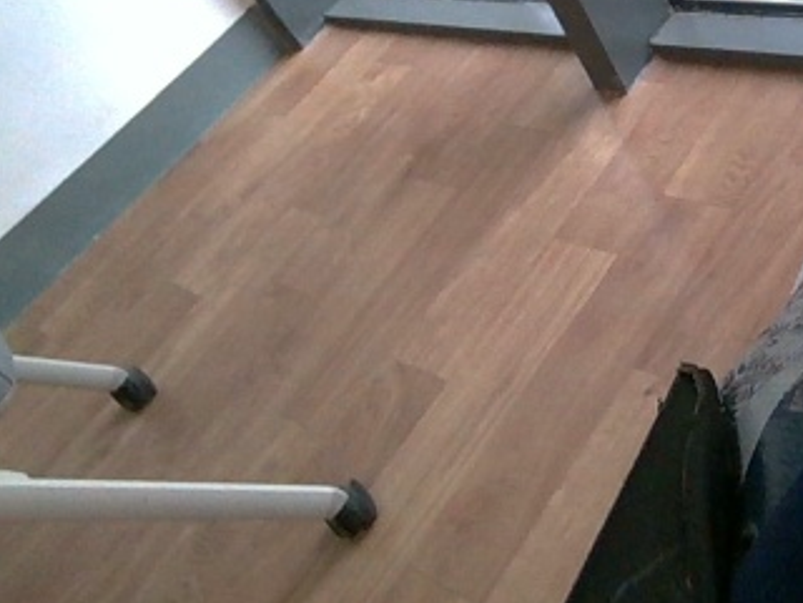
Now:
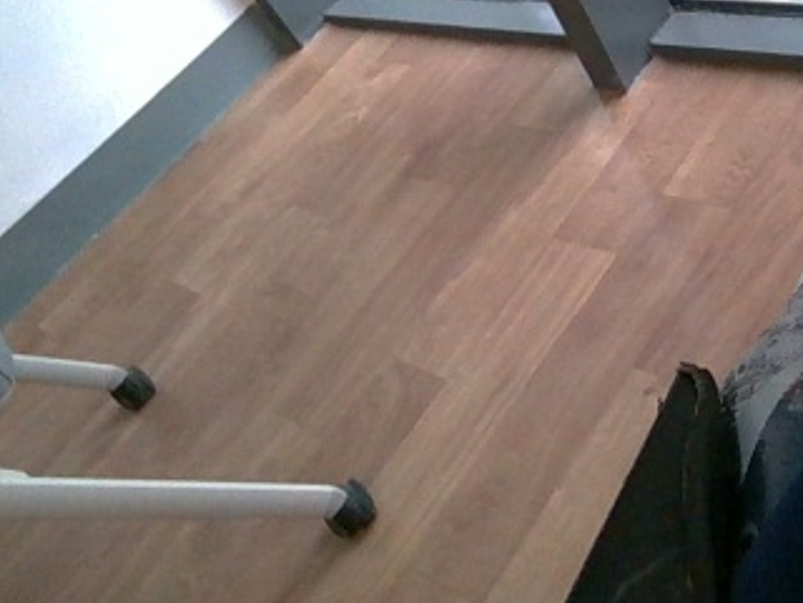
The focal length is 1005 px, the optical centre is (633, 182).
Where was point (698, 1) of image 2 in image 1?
[699, 1]
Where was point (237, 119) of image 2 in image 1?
[237, 120]
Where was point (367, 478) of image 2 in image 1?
[368, 479]
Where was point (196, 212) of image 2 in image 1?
[197, 213]
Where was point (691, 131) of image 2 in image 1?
[691, 132]
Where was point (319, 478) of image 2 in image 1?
[320, 479]
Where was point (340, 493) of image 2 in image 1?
[340, 494]
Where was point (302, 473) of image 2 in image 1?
[303, 474]
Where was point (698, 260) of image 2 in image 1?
[699, 260]
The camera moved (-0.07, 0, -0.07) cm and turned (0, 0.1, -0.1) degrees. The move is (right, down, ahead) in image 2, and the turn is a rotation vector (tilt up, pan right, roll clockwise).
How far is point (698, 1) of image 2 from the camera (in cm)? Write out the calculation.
Match in image 1: (699, 1)
Lens distortion: small
Corrected for the turn = (699, 1) rotated by (0, -0.1, 0.1) degrees = (698, 1)
Parallax in x = 698 - 698 = 0 px, too small to triangulate
Depth ≈ 146.6 cm
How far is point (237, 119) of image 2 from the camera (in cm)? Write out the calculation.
Match in image 1: (237, 120)
Lens distortion: small
Corrected for the turn = (237, 120) rotated by (0, -0.1, 0.1) degrees = (235, 119)
Parallax in x = 235 - 237 = -2 px, too small to triangulate
Depth ≈ 188.2 cm
